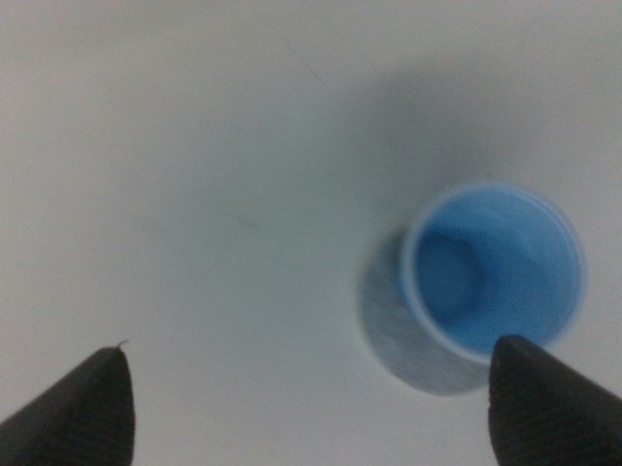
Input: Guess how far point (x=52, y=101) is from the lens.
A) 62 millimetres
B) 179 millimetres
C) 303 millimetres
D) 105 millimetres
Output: C
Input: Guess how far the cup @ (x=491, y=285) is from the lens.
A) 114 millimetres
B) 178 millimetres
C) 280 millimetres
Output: C
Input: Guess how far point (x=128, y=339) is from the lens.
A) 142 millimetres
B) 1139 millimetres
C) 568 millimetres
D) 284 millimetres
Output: D
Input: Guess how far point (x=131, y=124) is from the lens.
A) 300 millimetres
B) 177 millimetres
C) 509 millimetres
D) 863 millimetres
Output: A
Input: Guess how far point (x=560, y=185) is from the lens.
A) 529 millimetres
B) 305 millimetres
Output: B
